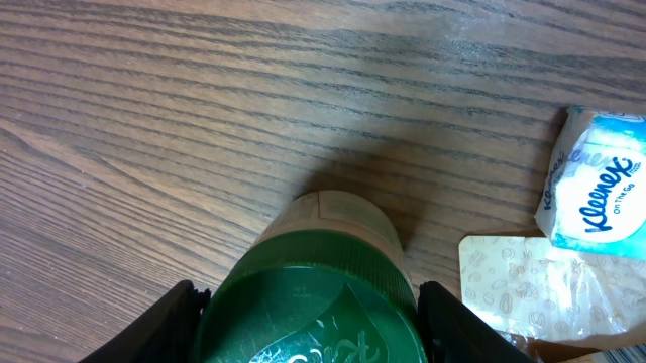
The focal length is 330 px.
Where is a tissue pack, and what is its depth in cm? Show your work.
Pixel: (590, 213)
Edge pixels: (588, 251), (607, 111)
Span in pixels = √((607 − 588)² + (251 − 111)²) = 141 px
Actual span ≈ 5.1 cm
Depth = focal length × actual span ÷ span in pixels = 330 × 5.1 ÷ 141 = 11.9 cm
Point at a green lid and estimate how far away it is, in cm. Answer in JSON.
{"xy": [313, 303], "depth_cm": 7.6}
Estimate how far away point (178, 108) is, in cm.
17.0
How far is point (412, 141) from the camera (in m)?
0.15
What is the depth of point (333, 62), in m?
0.15
